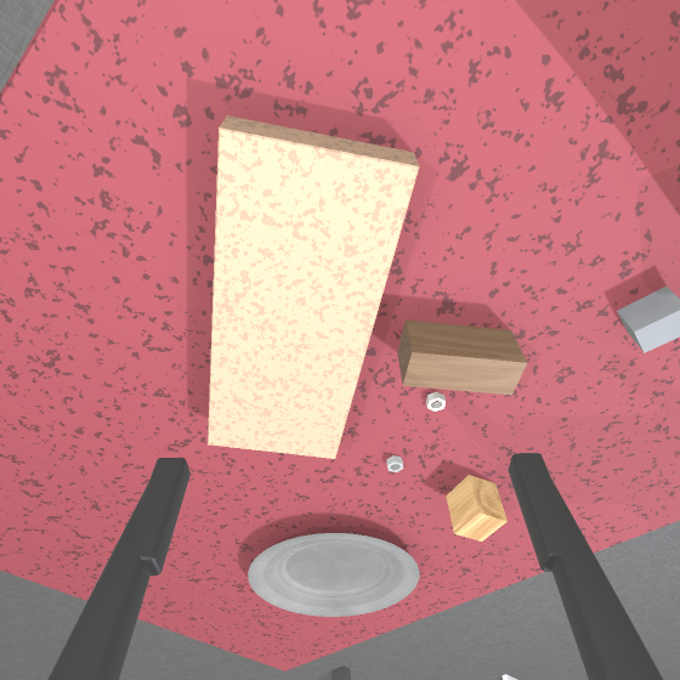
Input: I want to know how far the plate at (333, 574) is from the box at (298, 281).
[a] 146.0 centimetres [b] 74.8 centimetres [c] 38.3 centimetres [d] 284.8 centimetres
Output: c
Input: Does the box at (298, 281) appear deeper in the image than the nut at (435, 404)?
[a] No [b] Yes
Output: a
Input: Guess how far the plate at (333, 574) is from the lens.
[a] 85.7 centimetres [b] 139.5 centimetres [c] 32.3 centimetres [d] 52.6 centimetres
Output: d
Input: How far into the scene is the block at (459, 357), counting from the camera?
[a] 29.9 centimetres [b] 15.2 centimetres
Output: a
Input: Is it the case that the spot at pixel (555, 304) is closer to the camera than the spot at pixel (404, 203)?
[a] Yes [b] No
Output: b
Input: Tell me the distance between the camera and the spot at pixel (593, 43).
[a] 22.6 centimetres [b] 34.0 centimetres [c] 15.1 centimetres [d] 10.0 centimetres
Output: a
